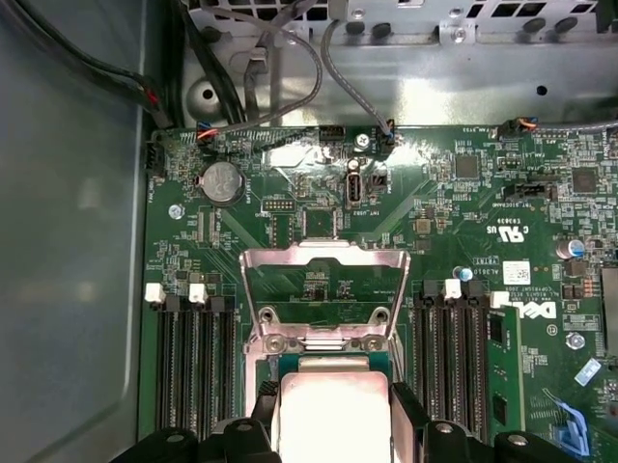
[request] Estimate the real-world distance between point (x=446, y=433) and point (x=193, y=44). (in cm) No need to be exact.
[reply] 22 cm
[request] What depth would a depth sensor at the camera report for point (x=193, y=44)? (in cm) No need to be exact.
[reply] 21 cm
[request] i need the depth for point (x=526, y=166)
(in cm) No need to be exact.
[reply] 19 cm
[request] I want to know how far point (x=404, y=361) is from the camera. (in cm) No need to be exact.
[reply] 18 cm
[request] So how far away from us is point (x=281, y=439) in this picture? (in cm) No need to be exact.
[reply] 15 cm
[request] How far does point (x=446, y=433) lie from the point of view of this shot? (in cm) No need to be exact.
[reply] 10 cm
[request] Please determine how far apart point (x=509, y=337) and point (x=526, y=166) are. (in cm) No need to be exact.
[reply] 9 cm
